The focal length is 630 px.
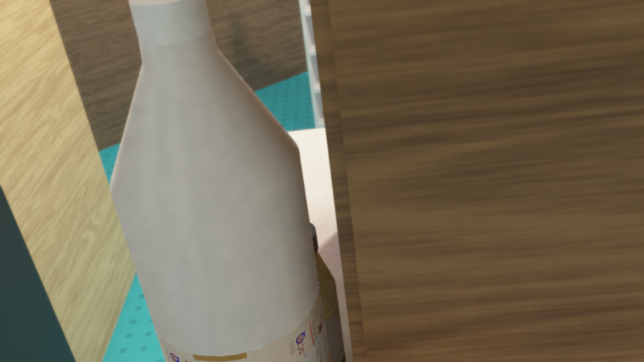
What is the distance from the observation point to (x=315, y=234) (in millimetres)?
390

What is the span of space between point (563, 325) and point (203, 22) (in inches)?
8.40

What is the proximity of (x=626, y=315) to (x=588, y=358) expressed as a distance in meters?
0.030

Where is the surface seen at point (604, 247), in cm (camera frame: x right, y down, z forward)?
(12.3, 2.9, 27.5)

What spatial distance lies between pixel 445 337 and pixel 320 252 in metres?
0.319

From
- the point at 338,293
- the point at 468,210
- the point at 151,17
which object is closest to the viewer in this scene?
the point at 151,17

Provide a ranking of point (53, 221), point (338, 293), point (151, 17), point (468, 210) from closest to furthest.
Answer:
1. point (151, 17)
2. point (468, 210)
3. point (338, 293)
4. point (53, 221)

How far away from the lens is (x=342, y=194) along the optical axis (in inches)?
10.46

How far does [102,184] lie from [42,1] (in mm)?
536

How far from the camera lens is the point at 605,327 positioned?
0.298 metres

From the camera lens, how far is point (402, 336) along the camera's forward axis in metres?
0.301

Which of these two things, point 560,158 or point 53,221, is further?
point 53,221

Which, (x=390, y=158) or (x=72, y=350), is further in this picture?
(x=72, y=350)

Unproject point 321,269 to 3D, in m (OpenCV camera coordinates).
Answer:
(0.000, 0.057, 0.401)

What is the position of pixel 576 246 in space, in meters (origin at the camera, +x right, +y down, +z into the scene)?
(0.111, 0.029, 0.274)

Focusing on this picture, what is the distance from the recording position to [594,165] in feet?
0.834

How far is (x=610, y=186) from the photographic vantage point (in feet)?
0.850

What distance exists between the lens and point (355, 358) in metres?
0.313

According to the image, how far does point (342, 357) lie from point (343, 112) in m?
0.245

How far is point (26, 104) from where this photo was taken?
1.452 m

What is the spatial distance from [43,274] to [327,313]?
1228 mm

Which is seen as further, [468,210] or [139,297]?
[139,297]

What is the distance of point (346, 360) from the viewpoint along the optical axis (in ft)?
1.607
